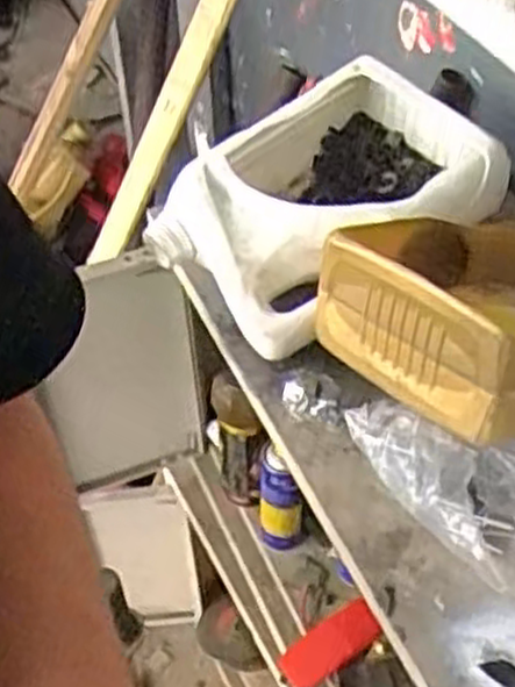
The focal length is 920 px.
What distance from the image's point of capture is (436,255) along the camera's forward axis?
0.789 metres

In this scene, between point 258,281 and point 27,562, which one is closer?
point 27,562

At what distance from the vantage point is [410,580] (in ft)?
2.099

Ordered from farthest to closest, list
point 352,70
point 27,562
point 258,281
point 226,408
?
point 226,408 → point 352,70 → point 258,281 → point 27,562

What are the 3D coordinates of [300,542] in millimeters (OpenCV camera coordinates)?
(50, 228, 1055)

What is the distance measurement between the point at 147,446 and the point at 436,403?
1.967 feet

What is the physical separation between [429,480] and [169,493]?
59.5cm

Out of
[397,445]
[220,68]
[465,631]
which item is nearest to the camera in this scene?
[465,631]

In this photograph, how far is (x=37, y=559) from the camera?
1.219ft

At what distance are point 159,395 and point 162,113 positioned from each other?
37.8 cm

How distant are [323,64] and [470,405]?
0.830m

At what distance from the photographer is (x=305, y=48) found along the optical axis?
1355 mm

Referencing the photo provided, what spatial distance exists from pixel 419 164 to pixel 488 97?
0.382 ft

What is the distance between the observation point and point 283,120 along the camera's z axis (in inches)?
36.55

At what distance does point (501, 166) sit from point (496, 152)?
0.014 meters

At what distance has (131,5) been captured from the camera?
1.374 m

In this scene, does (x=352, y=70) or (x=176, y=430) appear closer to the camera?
(x=352, y=70)

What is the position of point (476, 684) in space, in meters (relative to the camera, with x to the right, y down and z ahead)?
(0.141, 0.220, 0.586)

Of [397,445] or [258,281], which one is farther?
[258,281]

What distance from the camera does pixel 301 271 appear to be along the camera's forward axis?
784mm

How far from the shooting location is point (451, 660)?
0.597 metres

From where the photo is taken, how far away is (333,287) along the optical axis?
2.364 feet

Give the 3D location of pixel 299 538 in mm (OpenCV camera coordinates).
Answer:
(49, 225, 1056)
